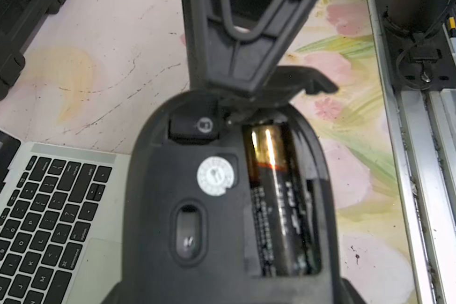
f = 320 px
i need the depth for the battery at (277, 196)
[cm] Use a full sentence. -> Seen from the camera, the battery at (277, 196) lies at a depth of 8.5 centimetres.
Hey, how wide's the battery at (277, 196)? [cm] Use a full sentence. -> The breadth of the battery at (277, 196) is about 1.4 centimetres.
